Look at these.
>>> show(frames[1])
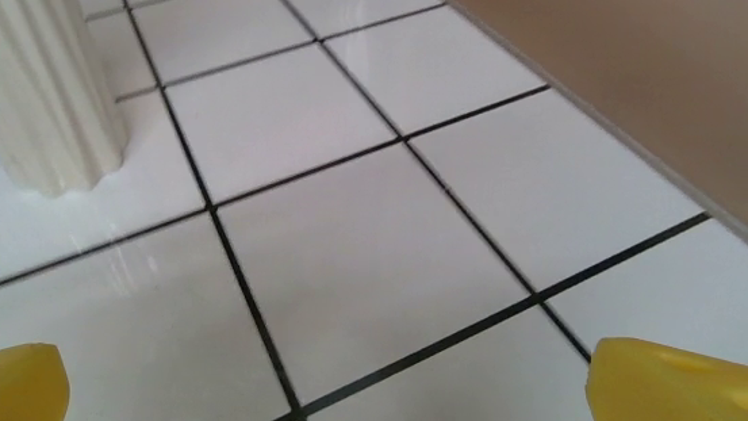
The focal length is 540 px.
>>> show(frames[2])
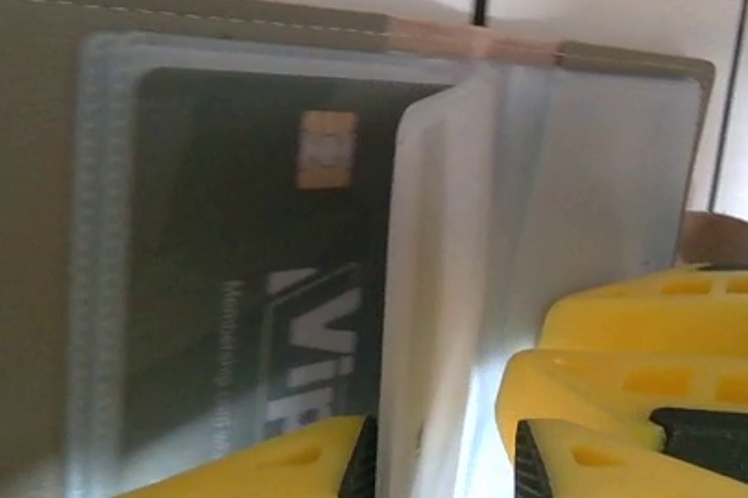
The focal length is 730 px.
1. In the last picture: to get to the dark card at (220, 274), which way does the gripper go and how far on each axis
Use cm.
3.1 centimetres to the left, 1.7 centimetres up, 1.5 centimetres forward
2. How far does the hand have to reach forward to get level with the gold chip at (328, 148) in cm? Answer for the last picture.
2.9 centimetres
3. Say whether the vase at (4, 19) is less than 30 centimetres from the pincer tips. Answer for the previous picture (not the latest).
yes
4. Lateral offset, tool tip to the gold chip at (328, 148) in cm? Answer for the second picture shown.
1.8 centimetres to the left
